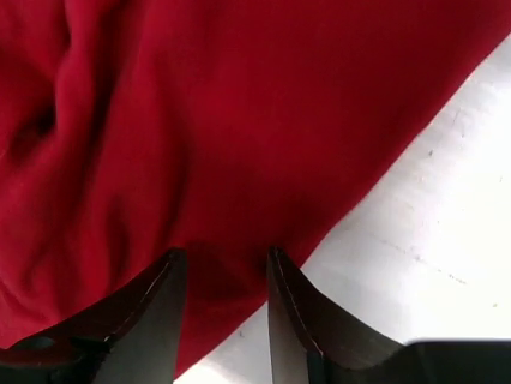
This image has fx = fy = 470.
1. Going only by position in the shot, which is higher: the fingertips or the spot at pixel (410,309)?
The fingertips.
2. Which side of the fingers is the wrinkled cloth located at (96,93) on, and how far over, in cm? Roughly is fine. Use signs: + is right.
-4
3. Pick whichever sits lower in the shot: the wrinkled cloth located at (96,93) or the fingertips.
The fingertips.
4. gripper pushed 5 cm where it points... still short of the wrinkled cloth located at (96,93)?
No.
